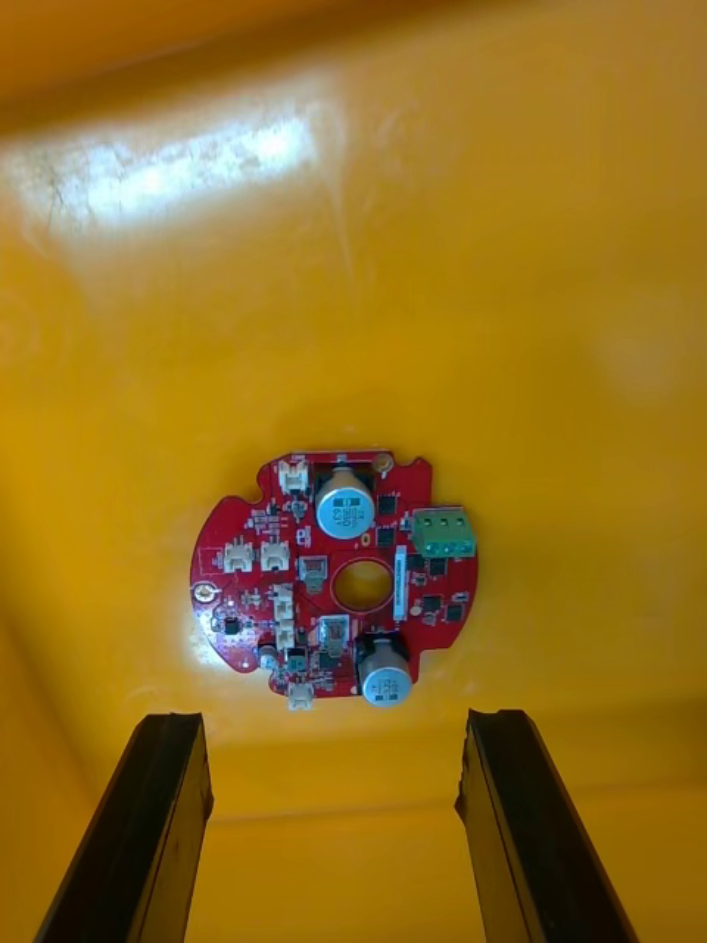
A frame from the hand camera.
Question: Can I get the width of the silver capacitor at 342,506? Answer in a sentence.
Answer: The width of the silver capacitor at 342,506 is 1.6 centimetres.

Question: The red circuit board at 242,616 and the silver capacitor at 342,506: which one is nearer to the camera? Answer in a sentence.
Answer: Of the two, the red circuit board at 242,616 and the silver capacitor at 342,506, the one nearest the camera is the silver capacitor.

Question: What's the depth of the green plastic terminal block at 430,532 in this frame? Answer in a sentence.
Answer: The estimated depth of the green plastic terminal block at 430,532 from the camera is 16.8 centimetres.

